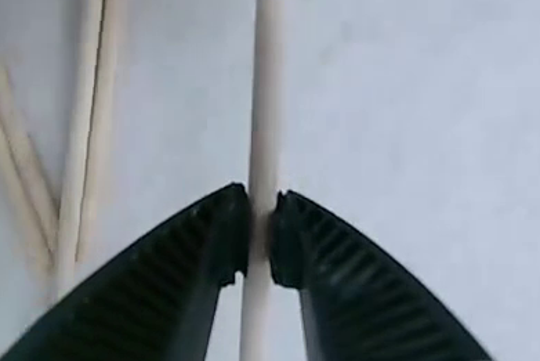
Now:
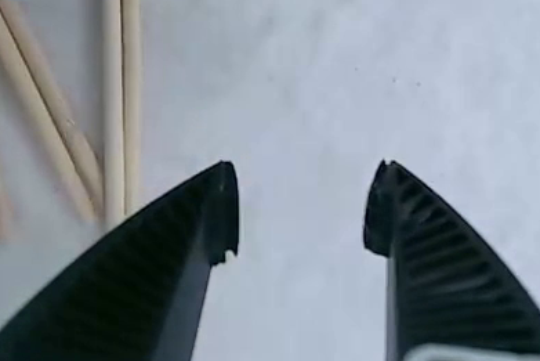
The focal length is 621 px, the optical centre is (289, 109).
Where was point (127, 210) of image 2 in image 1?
[82, 254]
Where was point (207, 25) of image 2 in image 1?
[189, 63]
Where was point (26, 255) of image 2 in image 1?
out of view
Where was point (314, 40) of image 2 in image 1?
[302, 89]
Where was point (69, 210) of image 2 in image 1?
[22, 250]
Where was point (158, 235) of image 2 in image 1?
on the gripper
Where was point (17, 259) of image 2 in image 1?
out of view
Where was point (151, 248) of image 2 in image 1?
on the gripper
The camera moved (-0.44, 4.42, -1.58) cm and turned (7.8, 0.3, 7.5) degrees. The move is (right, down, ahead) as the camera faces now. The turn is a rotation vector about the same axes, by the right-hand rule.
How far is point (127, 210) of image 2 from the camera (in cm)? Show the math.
In image 1: (82, 254)
Lens distortion: small
Without the rotation = (82, 254) rotated by (-7.8, -0.3, -7.5) degrees = (96, 375)
Parallax in y = 375 - 210 = 165 px
Pixels from centre = 375 - 109 = 266 px
Depth = (focal length × move down - pixels from centre × move ahead) / parallax = (621 × 4.42 - 266 × (-1.58)) / 165 = (2744.82 - (-420.28)) / 165 = 3165.1 / 165 = 19.2 cm
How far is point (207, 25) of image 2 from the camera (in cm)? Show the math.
In image 1: (189, 63)
Lens distortion: small
Without the rotation = (189, 63) rotated by (-7.8, -0.3, -7.5) degrees = (186, 161)
Parallax in y = 161 - 25 = 136 px
Pixels from centre = 161 - 109 = 52 px
Depth = (focal length × move down - pixels from centre × move ahead) / parallax = (621 × 4.42 - 52 × (-1.58)) / 136 = (2744.82 - (-82.16)) / 136 = 2826.98 / 136 = 20.8 cm
